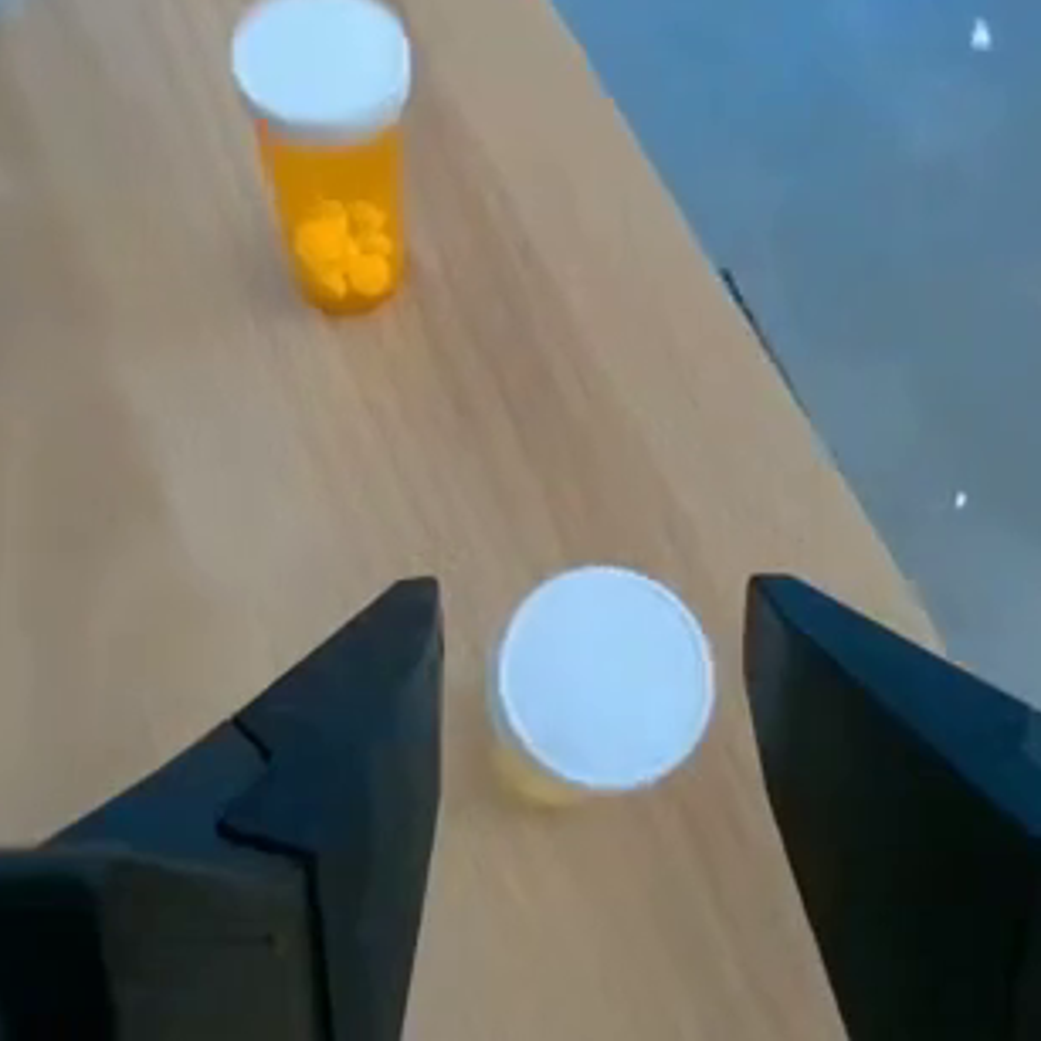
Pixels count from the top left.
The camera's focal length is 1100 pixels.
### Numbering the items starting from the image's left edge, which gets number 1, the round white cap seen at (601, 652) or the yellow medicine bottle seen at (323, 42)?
the yellow medicine bottle

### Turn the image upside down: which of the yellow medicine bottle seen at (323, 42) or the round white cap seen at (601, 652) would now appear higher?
the round white cap

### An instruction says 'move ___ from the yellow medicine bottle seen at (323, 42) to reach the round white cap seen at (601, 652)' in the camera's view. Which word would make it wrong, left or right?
left

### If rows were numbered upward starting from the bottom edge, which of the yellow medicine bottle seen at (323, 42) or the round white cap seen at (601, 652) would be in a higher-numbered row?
the yellow medicine bottle

